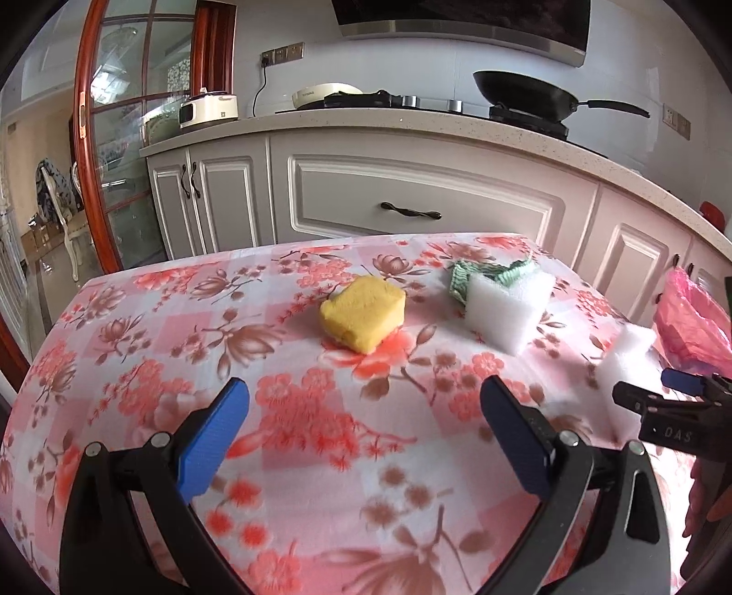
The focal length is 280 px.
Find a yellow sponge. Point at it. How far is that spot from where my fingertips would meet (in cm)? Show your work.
Where the fingertips would meet: pixel (364, 374), depth ≈ 13.1 cm
Yellow sponge: pixel (367, 311), depth ≈ 21.4 cm
Ahead = object depth - fingertip depth = 21.4 - 13.1 = 8.3 cm
Right of the fingertips ≈ 0.2 cm
Down from the fingertips ≈ -2.7 cm
Straight-line distance = √(ahead² + right² + down²) = √(8.3² + 0.2² + (-2.7)²) = 8.7 cm
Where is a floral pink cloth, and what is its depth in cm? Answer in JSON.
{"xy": [364, 472], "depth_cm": 14.1}
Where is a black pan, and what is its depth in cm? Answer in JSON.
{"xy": [537, 98], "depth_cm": 44.0}
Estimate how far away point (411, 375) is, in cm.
20.3
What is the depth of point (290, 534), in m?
0.106
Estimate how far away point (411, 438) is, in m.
0.161
